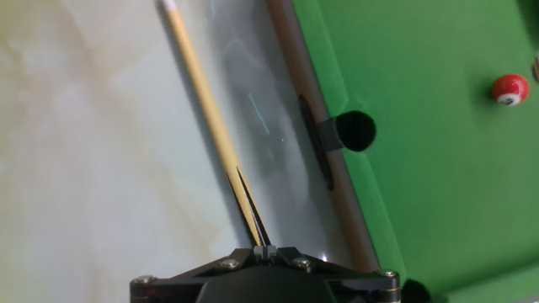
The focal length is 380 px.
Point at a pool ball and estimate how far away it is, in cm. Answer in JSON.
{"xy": [511, 89], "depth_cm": 29.3}
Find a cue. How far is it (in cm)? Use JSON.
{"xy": [214, 126], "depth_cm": 35.1}
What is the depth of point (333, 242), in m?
0.365
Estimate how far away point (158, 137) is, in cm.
35.8
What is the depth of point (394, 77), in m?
0.311
